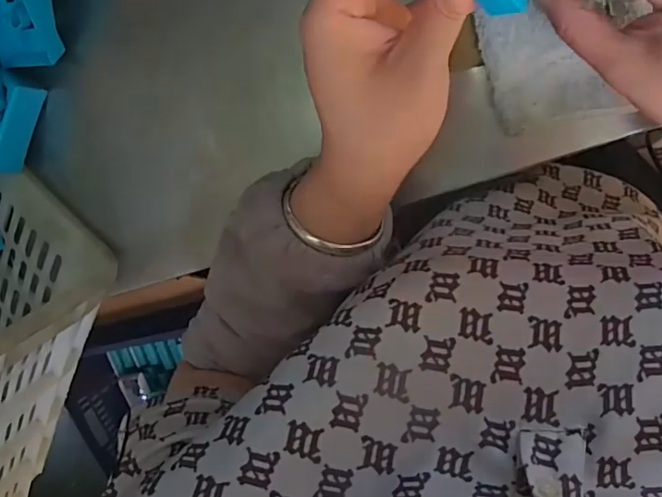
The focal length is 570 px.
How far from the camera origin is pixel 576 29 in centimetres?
22.2

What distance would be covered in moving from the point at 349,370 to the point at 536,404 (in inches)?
3.21

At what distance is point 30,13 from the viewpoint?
0.388 meters

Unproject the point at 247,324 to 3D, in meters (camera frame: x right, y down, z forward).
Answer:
(-0.050, 0.045, 0.332)

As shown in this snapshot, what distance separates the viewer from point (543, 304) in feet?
0.810

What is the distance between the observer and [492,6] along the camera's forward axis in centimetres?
24.3

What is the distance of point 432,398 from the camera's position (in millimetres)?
238

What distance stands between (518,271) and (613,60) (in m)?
0.108

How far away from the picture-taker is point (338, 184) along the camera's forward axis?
0.878ft

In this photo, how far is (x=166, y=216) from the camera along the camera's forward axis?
46.0cm

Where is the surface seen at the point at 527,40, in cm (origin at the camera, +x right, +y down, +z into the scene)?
(11.8, -12.7, 31.6)

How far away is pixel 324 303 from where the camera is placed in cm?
31.0

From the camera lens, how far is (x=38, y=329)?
0.351 m

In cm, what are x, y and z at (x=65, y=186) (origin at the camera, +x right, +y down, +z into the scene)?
(-24.2, -4.8, 47.2)
